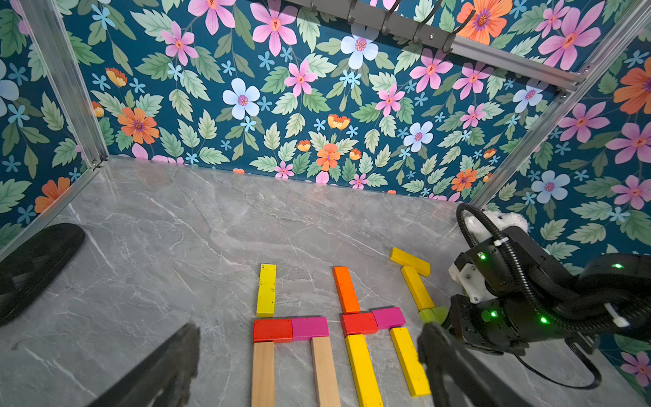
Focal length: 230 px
Operator: In this picture, how far from the camera is the point at (x=547, y=40)?
A) 0.96m B) 1.77m C) 0.28m D) 0.52m
Robot: D
Operator: Give an estimate of the distance between the point at (x=217, y=162) and the point at (x=547, y=40).
A) 0.41m B) 0.85m
Robot: B
Operator: Need depth of the point at (x=217, y=162) from the camera.
A) 1.40m B) 0.64m C) 3.08m
Robot: B
Operator: The point at (x=420, y=152) from the point at (x=105, y=131), distance?
A) 0.84m B) 1.49m C) 0.27m D) 0.48m
Robot: A
Operator: The point at (x=338, y=59) or the point at (x=537, y=162): which one is farther away from the camera?
A) the point at (x=537, y=162) B) the point at (x=338, y=59)
Robot: A
Operator: nearer the camera? the point at (x=105, y=131) or the point at (x=485, y=248)
A) the point at (x=485, y=248) B) the point at (x=105, y=131)
Robot: A
